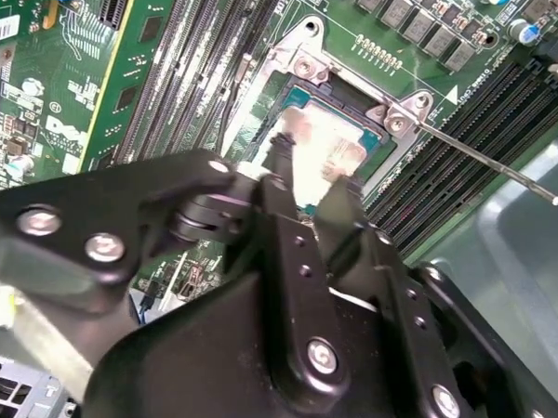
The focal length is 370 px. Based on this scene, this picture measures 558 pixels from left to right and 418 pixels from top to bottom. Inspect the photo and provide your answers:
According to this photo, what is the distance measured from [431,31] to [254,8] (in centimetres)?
6.7

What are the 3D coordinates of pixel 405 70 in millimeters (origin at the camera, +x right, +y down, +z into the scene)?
(52, -57, 149)

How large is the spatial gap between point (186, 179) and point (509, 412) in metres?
0.092

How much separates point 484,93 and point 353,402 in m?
0.137

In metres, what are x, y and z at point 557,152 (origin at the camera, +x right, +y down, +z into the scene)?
(0.126, -0.026, 0.165)

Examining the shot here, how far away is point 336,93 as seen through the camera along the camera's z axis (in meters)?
0.155

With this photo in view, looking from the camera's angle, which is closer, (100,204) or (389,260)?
(100,204)

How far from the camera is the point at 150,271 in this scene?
22.9cm

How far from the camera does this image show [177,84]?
155mm

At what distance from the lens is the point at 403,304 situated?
88mm

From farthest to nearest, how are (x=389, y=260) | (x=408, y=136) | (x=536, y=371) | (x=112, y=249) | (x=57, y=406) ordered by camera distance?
(x=57, y=406) → (x=408, y=136) → (x=536, y=371) → (x=389, y=260) → (x=112, y=249)

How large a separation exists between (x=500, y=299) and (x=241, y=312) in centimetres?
13.4

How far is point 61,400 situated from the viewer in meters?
0.231

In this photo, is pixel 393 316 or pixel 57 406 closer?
pixel 393 316

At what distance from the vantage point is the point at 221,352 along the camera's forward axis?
62 millimetres

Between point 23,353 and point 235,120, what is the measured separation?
0.405 ft

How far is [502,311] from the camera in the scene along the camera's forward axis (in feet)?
0.505

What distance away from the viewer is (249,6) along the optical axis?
13.6 cm

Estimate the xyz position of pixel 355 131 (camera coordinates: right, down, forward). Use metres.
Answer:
(0.033, -0.033, 0.158)

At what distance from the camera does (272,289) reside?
0.075 meters

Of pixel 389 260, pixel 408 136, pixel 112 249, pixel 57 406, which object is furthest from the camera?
pixel 57 406

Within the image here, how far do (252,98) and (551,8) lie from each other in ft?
0.384

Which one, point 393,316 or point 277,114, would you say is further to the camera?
point 277,114
